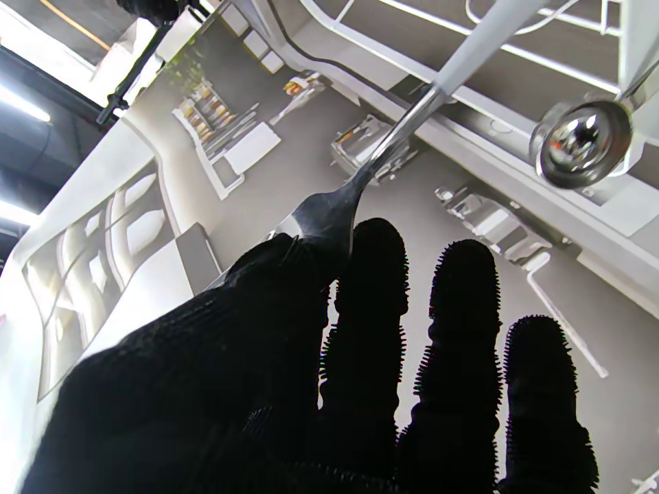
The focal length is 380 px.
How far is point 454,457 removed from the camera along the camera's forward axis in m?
0.096

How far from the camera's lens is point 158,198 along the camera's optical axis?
73.5 cm

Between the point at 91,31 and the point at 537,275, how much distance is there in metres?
3.251

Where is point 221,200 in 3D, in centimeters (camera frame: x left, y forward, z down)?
(17.8, 63.4, -7.7)

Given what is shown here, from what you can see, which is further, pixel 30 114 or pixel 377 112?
pixel 30 114

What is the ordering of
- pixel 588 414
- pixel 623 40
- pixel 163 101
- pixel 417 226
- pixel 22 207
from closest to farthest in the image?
pixel 623 40, pixel 588 414, pixel 417 226, pixel 163 101, pixel 22 207

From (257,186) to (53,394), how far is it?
1.749 feet

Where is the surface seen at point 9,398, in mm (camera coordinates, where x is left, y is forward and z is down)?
(640, 755, 305)

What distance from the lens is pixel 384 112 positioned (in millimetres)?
569

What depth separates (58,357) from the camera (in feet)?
2.382

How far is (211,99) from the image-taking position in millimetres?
863

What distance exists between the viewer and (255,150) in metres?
0.668

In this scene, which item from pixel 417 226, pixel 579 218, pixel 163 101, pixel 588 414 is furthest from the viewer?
pixel 163 101

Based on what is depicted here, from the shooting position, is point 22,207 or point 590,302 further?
point 22,207

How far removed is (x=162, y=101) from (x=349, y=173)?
631mm

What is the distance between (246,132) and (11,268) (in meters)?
0.745

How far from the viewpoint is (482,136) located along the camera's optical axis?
1.534 feet

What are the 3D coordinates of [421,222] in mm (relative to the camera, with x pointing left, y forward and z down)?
(-109, 444, -29)

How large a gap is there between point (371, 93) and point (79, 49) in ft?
9.862

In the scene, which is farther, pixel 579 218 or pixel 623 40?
pixel 579 218

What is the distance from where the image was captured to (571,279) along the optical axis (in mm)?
344

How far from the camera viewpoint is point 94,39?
2667 mm

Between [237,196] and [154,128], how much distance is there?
0.442 metres
